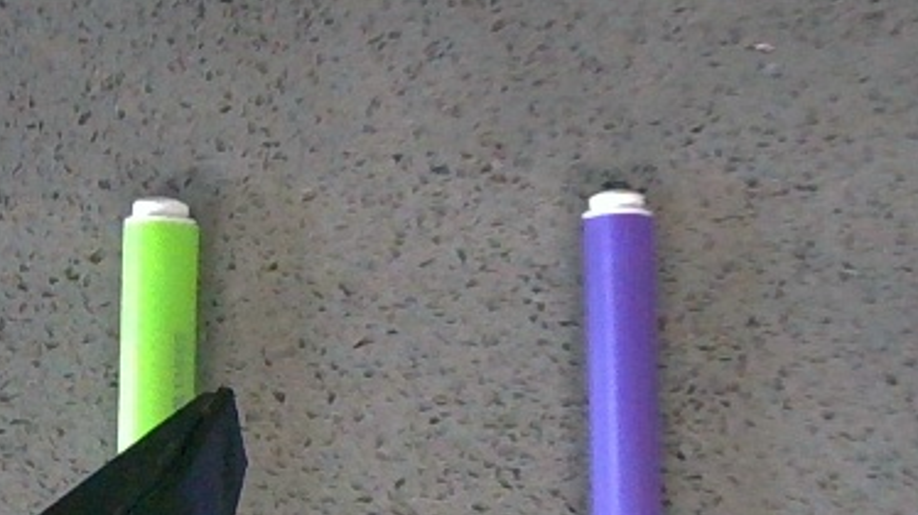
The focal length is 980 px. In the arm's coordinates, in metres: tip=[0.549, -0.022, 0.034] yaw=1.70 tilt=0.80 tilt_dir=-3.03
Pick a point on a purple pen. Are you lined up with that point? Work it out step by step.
Purple pen: pixel (622, 462)
Where the gripper would land if it went straight down: (563, 466)
Gap right in the picture: about 0.011 m
Gap up in the picture: about 0.001 m
Picture right, in the arm's axes = (cos(yaw), sin(yaw)) = (cos(1.70), sin(1.70)) = (-0.129, 0.992)
Picture up, in the arm's axes = (-sin(yaw), cos(yaw)) = (-0.992, -0.129)
Move = gap right * picture right + gap up * picture up = 0.011 * (-0.129, 0.992) + 0.001 * (-0.992, -0.129) = (-0.002, 0.011) m
Target = tip + move = (0.549, -0.022) + (-0.002, 0.011) = (0.547, -0.011) m
Distance to move = sqrt((-0.002)^2 + 0.011^2) = 0.011 m
Lined up (within 0.02 m)? 0.011 < 0.02, so yes
